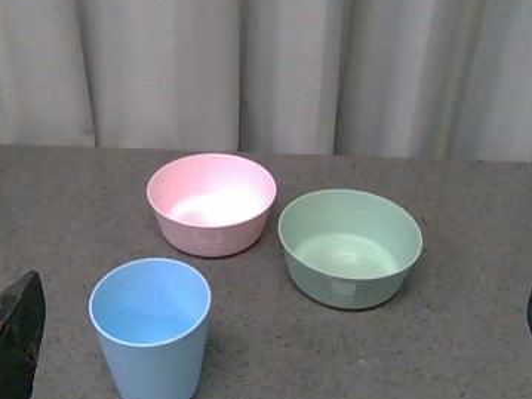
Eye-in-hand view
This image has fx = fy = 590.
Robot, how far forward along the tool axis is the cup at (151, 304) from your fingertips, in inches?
Approximately 9.2 inches.
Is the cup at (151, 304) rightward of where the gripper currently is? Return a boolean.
false
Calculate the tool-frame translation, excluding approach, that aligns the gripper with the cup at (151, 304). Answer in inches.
Left by 2.4 inches, down by 9.1 inches.
